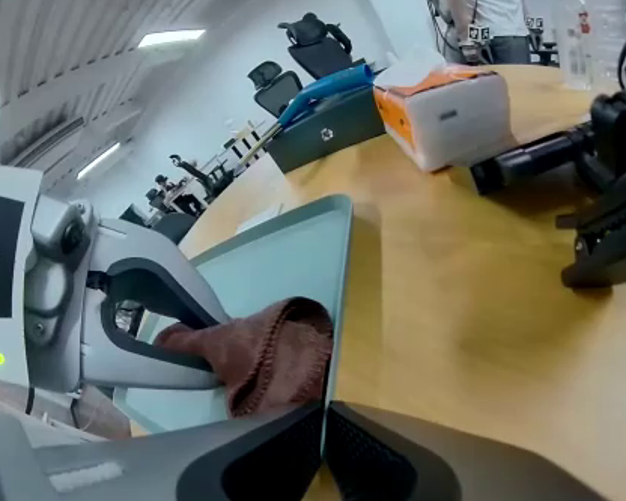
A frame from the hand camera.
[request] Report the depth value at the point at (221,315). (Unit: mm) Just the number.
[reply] 148
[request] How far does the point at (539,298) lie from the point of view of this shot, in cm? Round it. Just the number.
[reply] 8
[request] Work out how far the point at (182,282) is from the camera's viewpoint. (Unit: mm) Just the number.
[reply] 139
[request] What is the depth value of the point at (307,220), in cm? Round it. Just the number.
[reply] 26
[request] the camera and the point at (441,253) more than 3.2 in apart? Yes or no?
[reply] yes
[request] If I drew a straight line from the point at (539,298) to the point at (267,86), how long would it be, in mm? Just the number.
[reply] 2520
